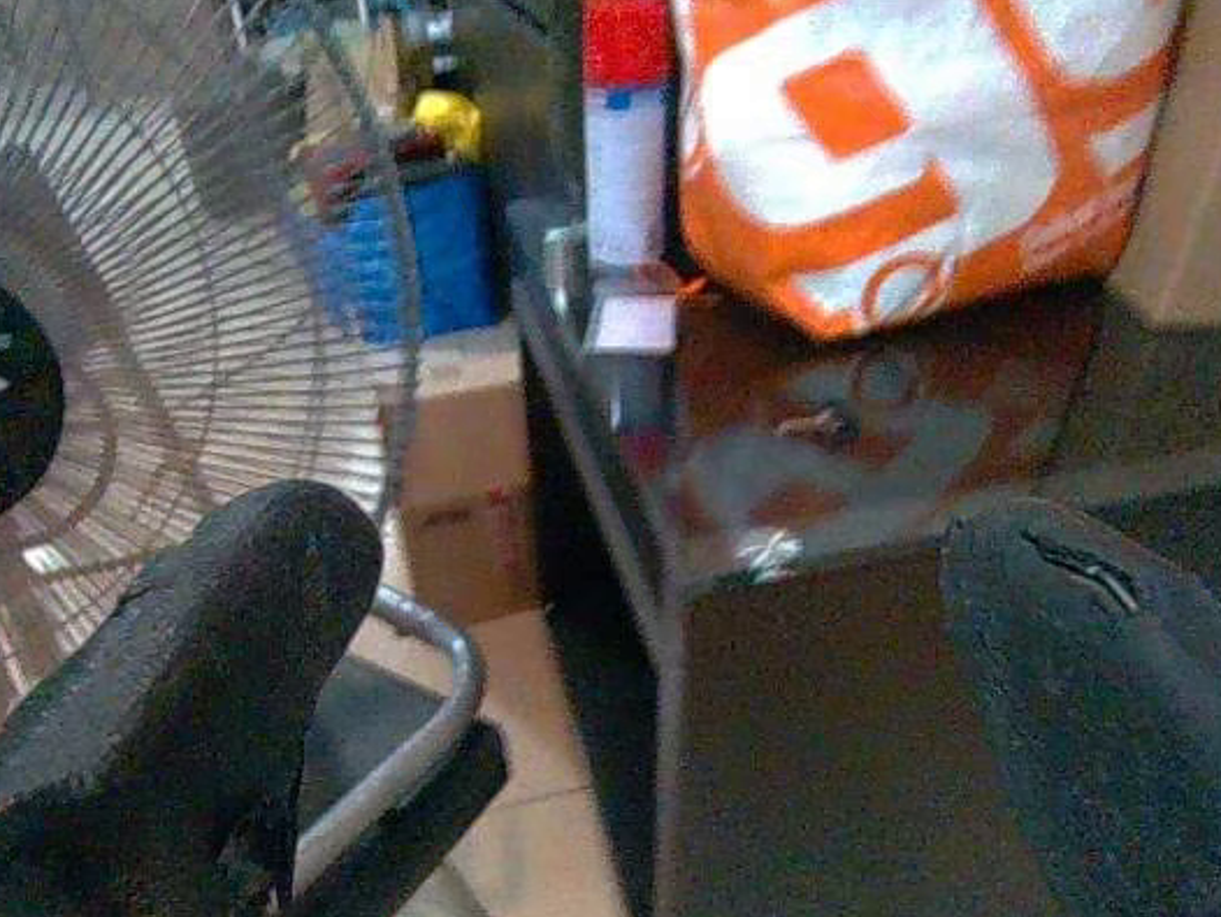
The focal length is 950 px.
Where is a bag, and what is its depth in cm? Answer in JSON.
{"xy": [922, 96], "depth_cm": 55.3}
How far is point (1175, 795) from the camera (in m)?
0.066
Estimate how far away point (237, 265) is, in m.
0.384
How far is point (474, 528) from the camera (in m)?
1.109
